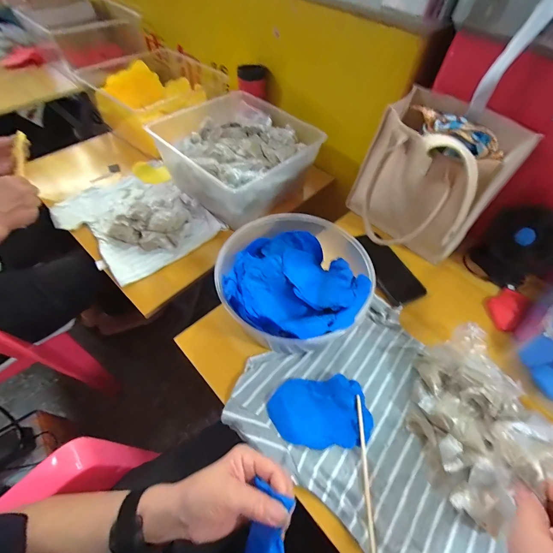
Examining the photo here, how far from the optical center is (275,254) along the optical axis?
1.634ft

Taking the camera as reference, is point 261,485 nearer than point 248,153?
Yes

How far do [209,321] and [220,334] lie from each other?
34 millimetres

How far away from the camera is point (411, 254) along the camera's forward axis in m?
0.571

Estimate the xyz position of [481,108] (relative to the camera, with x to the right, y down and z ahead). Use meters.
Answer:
(0.329, -0.269, 0.459)

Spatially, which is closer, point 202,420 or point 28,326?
point 28,326

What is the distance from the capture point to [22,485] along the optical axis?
0.376m

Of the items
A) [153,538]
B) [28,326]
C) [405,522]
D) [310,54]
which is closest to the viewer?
[153,538]

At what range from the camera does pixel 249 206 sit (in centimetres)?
59.3

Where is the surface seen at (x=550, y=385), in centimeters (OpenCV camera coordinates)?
(40.7, 16.3, 42.6)

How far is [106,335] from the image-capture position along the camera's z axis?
37.59 inches

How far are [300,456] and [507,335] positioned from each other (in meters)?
0.393

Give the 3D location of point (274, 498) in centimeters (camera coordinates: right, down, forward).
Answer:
(-0.2, 22.3, 28.7)

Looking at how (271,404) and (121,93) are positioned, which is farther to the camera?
(121,93)

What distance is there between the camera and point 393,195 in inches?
20.34

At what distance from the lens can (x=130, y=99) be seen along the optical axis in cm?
95.3

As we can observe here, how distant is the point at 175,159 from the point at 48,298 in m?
0.420

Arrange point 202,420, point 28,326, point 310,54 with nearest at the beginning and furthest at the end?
point 28,326
point 310,54
point 202,420

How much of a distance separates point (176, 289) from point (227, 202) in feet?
0.683

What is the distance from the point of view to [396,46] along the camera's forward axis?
752 mm

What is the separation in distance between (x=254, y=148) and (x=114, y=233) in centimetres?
37.3

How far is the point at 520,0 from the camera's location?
1.285 ft

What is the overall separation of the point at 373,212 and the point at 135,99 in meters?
0.921
